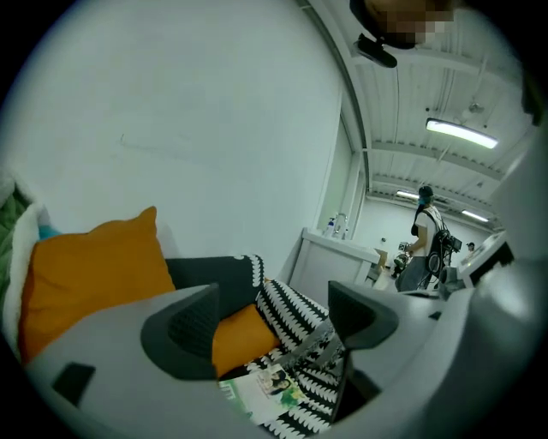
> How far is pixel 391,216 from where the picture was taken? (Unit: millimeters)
3655 mm
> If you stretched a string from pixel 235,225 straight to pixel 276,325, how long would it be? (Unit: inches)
15.8 in
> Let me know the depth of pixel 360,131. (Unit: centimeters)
175.4 cm
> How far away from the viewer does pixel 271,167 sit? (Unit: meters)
0.538 m
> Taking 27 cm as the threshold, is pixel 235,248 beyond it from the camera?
Yes
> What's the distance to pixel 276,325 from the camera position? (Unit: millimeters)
394 mm
